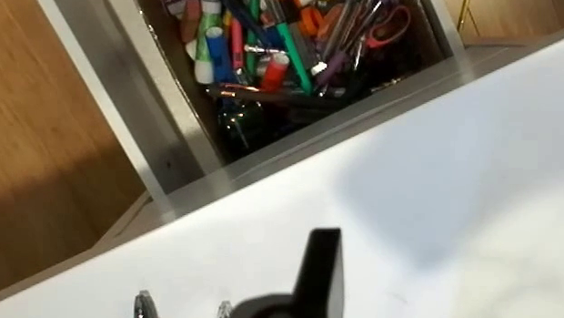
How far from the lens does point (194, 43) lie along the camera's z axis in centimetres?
66.2

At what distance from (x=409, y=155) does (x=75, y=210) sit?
2.741 feet

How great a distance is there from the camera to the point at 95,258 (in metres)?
0.352

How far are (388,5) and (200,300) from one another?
38.8cm

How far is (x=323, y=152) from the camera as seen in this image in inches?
13.50

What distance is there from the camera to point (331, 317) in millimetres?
130

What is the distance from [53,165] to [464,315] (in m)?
0.840

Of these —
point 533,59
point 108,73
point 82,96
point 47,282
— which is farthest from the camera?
point 82,96

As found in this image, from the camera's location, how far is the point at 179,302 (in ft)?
1.166

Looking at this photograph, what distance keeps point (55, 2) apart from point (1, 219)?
586 mm

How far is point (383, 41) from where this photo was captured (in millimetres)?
649

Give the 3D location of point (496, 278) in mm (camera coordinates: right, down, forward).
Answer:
(118, 66, 354)

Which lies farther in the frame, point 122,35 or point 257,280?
point 122,35

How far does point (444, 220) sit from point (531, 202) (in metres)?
0.050

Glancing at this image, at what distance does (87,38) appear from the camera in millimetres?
623

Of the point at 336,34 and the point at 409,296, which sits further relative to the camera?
the point at 336,34

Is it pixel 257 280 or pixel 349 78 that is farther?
pixel 349 78

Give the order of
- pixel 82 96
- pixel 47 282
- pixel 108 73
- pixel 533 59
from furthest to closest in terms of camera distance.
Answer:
pixel 82 96 > pixel 108 73 > pixel 47 282 > pixel 533 59

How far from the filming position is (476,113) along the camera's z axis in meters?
0.339

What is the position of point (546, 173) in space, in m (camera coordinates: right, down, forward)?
(0.142, 0.008, 0.344)

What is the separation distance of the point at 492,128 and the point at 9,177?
894 millimetres

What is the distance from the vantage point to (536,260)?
35.2 centimetres

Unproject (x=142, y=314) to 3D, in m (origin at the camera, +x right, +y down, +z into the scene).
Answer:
(-0.068, 0.078, 0.349)
